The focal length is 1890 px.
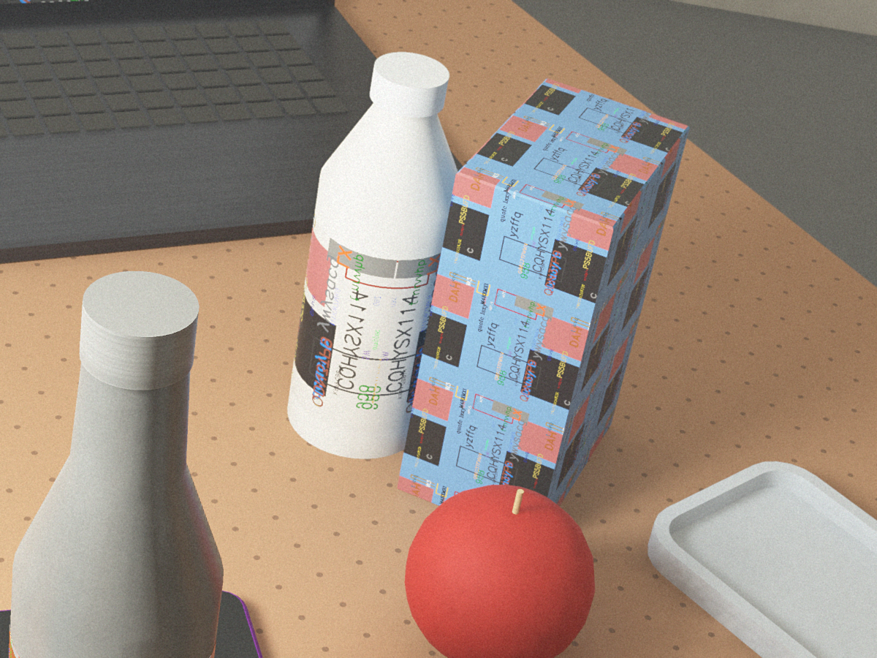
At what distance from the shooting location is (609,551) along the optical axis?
2.621ft

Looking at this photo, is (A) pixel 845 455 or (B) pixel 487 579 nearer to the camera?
(B) pixel 487 579

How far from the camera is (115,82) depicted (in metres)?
1.04

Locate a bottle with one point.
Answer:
(374, 266)

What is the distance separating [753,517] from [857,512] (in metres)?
0.04

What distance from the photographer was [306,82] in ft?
3.52

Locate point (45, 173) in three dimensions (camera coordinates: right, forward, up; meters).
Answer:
(-0.198, 0.951, 0.078)

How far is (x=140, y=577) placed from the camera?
517 mm

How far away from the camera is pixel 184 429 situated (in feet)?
1.68

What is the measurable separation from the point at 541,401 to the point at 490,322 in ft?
0.13

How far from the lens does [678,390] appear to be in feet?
2.97

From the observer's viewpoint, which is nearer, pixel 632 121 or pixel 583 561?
pixel 583 561

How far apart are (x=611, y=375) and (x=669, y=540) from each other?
0.08 meters

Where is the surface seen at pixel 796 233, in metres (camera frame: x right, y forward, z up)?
(0.198, 1.046, 0.053)

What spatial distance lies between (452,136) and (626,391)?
0.788 ft

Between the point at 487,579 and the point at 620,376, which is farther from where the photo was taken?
the point at 620,376

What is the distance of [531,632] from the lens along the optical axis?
693 mm

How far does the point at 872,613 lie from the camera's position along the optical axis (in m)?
0.79
